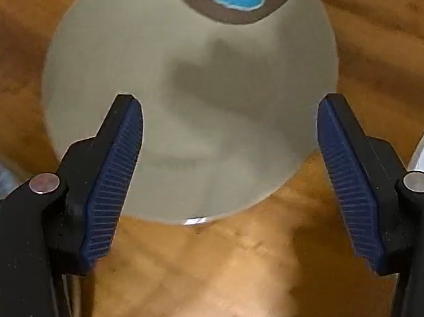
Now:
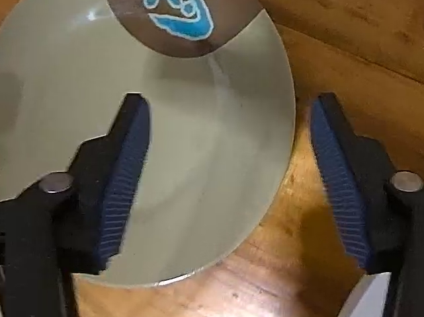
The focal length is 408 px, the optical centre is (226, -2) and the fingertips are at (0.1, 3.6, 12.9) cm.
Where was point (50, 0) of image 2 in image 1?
out of view
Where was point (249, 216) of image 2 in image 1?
[294, 156]
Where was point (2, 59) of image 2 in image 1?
[71, 34]
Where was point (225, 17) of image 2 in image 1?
out of view
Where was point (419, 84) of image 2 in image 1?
out of view
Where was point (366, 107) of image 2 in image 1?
[390, 60]
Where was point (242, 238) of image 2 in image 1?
[290, 175]
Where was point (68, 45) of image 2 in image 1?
[133, 22]
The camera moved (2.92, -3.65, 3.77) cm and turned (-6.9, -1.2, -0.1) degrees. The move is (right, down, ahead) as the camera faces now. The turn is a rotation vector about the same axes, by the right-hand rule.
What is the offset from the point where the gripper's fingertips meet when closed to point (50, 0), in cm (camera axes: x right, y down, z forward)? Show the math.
In image 1: out of view, so can't triangulate
Depth ≈ 18.5 cm
Right of the camera ≈ -8.6 cm
Down from the camera ≈ 0.1 cm
Offset = (right, down, depth) − fingertips = (-8.6, 0.1, 18.5) − (0.1, 3.6, 12.9) = (-8.7, -3.5, 5.6) cm
If I closed now, would that point be between the fingertips? no
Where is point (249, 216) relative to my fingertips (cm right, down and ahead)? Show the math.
In image 1: (294, 156)
Lens distortion: too large to triangulate
Depth ≈ 13.0 cm
Right of the camera ≈ 0.8 cm
Down from the camera ≈ 7.8 cm
Offset = (right, down, depth) − fingertips = (0.8, 7.8, 13.0) − (0.1, 3.6, 12.9) = (0.7, 4.2, 0.1) cm
If I closed now, would that point be between the fingertips? no
